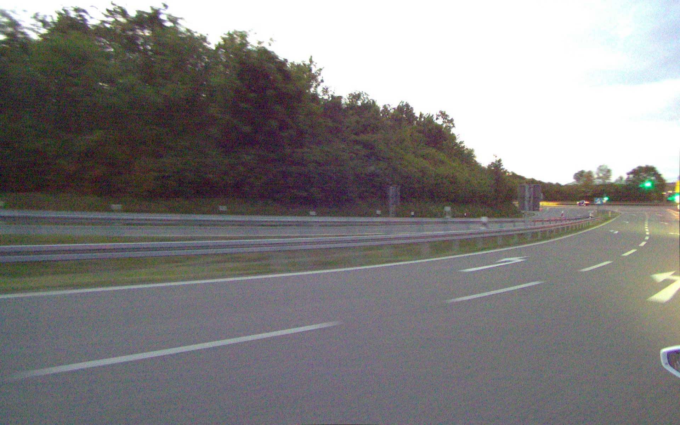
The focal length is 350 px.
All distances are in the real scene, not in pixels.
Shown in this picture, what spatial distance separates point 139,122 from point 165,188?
4.13 m

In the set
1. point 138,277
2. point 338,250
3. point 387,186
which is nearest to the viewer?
point 138,277

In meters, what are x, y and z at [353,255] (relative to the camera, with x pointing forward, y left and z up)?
(12.38, -0.39, -1.38)

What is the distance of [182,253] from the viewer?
8.23 metres

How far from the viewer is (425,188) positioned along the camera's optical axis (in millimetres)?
38527

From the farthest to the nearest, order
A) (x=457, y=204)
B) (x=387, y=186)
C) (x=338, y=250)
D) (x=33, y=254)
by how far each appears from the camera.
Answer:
(x=457, y=204)
(x=387, y=186)
(x=338, y=250)
(x=33, y=254)

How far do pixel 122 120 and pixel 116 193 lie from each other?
4965 mm

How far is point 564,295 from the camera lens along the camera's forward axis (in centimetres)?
664

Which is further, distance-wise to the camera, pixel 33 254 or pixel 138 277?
pixel 138 277

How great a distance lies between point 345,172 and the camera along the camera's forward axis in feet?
96.2

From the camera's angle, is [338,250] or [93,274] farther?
[338,250]

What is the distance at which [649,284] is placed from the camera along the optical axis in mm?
7893

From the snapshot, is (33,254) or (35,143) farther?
(35,143)

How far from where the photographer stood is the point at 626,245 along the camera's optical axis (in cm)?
1698

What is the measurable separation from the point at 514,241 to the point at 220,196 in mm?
18391

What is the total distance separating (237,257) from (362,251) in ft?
15.0

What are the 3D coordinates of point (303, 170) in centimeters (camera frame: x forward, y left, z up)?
(2594, 290, 321)

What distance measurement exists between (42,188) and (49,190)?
91 centimetres

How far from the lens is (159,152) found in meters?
23.5

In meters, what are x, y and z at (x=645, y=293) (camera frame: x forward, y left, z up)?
(6.95, -6.03, -1.50)

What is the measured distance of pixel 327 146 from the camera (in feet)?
104

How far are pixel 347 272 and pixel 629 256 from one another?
37.1ft

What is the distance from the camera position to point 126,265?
29.6ft
